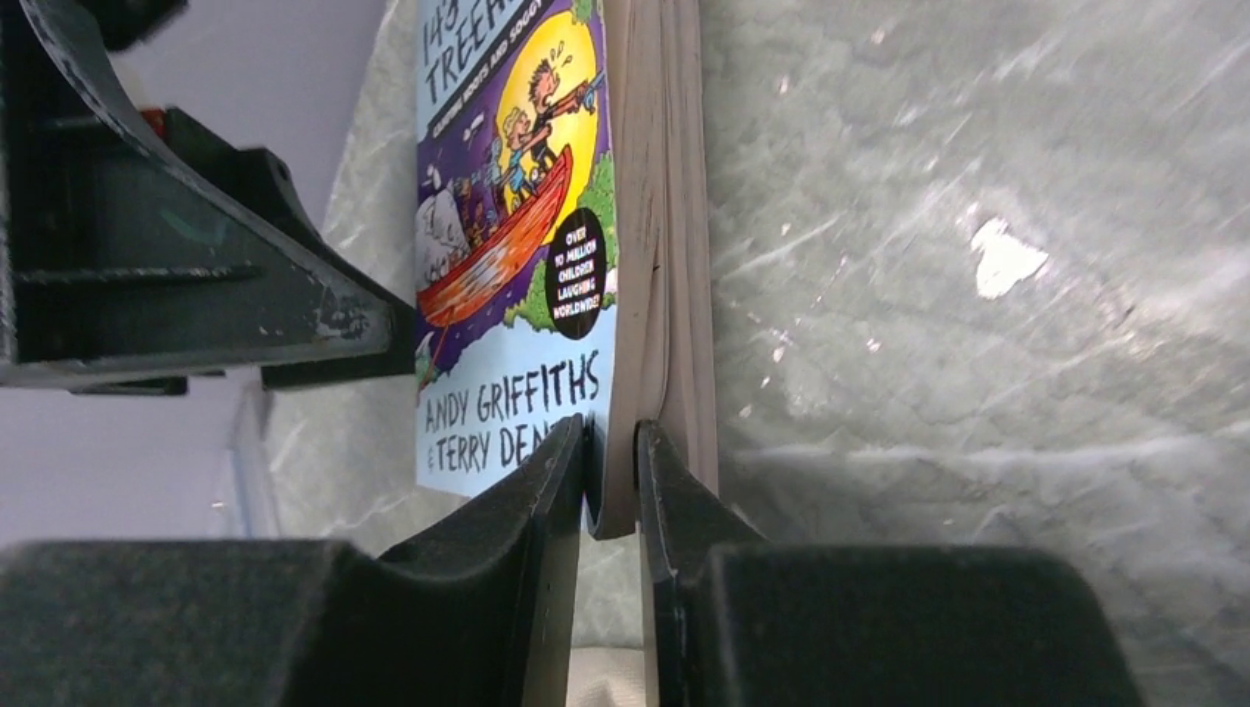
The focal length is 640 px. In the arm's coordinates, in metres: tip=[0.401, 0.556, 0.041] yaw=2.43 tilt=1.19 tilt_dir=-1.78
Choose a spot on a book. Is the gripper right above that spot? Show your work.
Book: at (516, 236)
Where the gripper would land: (682, 428)
Gap right in the image ≈ -0.036 m
Gap up in the image ≈ 0.053 m
Image right, in the arm's axes = (cos(yaw), sin(yaw)) = (cos(2.43), sin(2.43)) = (-0.757, 0.653)
Image up, in the arm's axes = (-sin(yaw), cos(yaw)) = (-0.653, -0.757)
Move = gap right * image right + gap up * image up = -0.036 * (-0.757, 0.653) + 0.053 * (-0.653, -0.757) = (-0.007, -0.064) m
Goal = tip + move = (0.401, 0.556) + (-0.007, -0.064) = (0.394, 0.492) m
Distance to move = sqrt((-0.007)^2 + (-0.064)^2) = 0.064 m
Lined up (within 0.02 m)? 0.064 >= 0.02, so no
